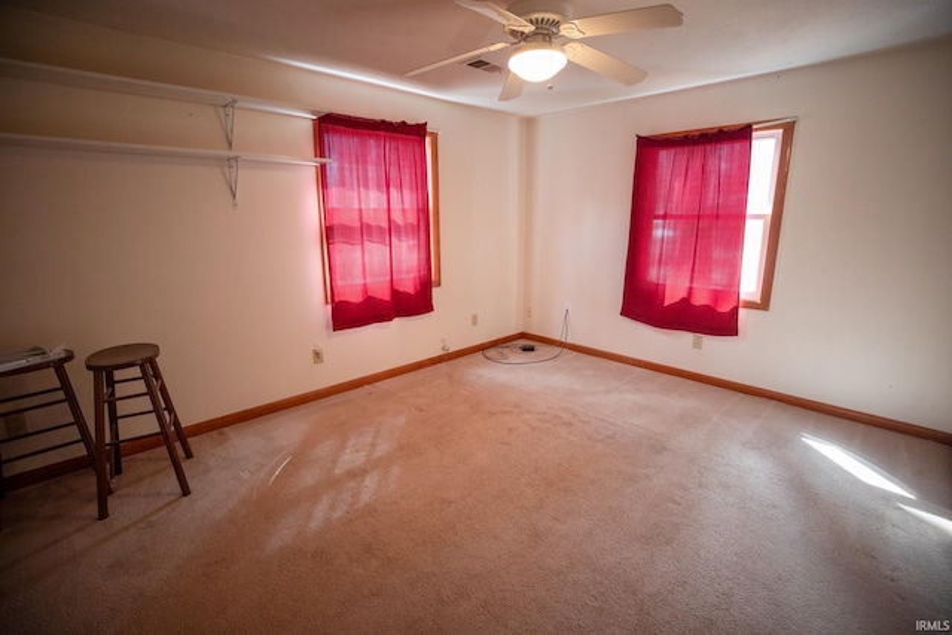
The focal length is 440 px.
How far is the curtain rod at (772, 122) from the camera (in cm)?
312.1
